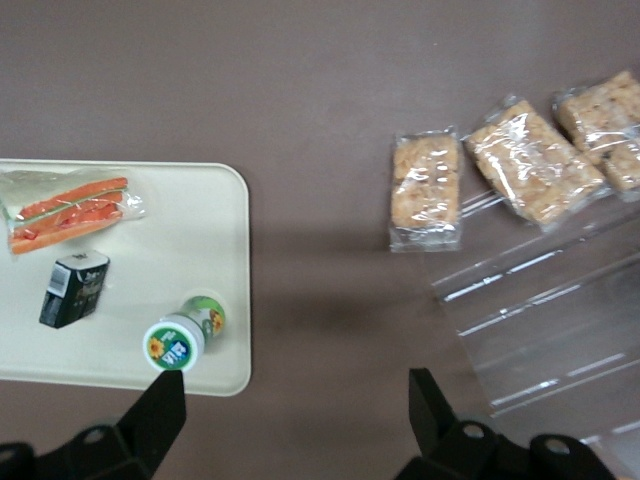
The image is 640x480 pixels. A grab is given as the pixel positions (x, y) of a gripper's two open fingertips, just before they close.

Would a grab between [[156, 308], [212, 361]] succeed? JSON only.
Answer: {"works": true}

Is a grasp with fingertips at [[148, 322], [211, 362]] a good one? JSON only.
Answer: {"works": true}

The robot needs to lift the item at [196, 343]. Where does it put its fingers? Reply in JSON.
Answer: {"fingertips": [[159, 307], [210, 361]]}

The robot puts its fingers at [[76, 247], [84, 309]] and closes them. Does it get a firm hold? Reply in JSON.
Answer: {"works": false, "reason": "blocked"}

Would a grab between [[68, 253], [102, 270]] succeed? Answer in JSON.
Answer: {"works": false, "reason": "blocked"}

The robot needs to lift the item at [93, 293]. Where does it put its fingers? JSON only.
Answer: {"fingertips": [[43, 293], [107, 302]]}

